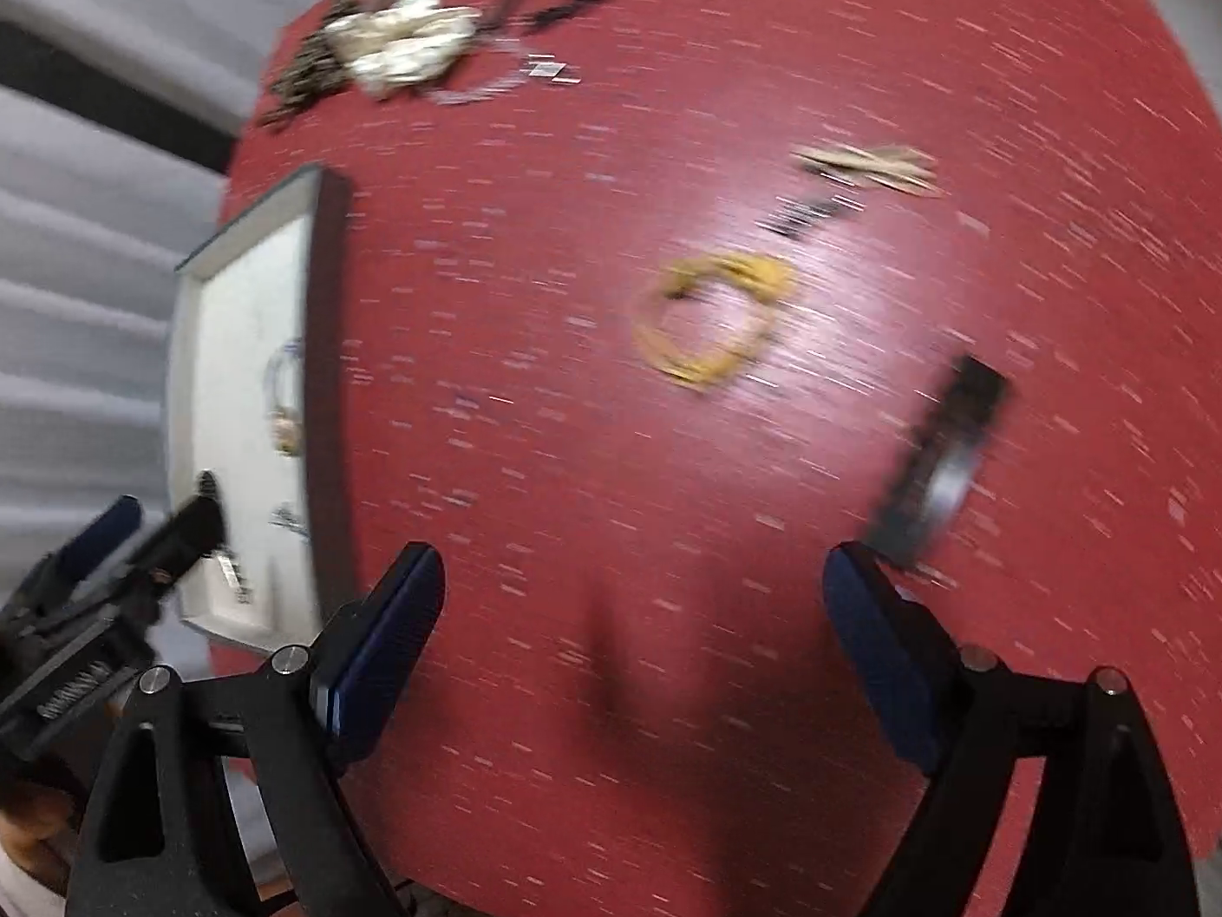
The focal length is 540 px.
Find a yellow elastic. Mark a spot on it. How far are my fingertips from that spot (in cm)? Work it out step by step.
Where the fingertips would meet: pixel (634, 553), depth ≈ 12.9 cm
Yellow elastic: pixel (767, 278), depth ≈ 19.1 cm
Ahead = object depth - fingertip depth = 19.1 - 12.9 = 6.2 cm
Right of the fingertips ≈ 5.0 cm
Down from the fingertips ≈ -8.4 cm
Total distance = sqrt(ahead^2 + right^2 + down^2) = sqrt(6.2^2 + 5.0^2 + (-8.4)^2) = 11.6 cm
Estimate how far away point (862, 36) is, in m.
0.193
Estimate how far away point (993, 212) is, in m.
0.170
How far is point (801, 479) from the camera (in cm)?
18.7
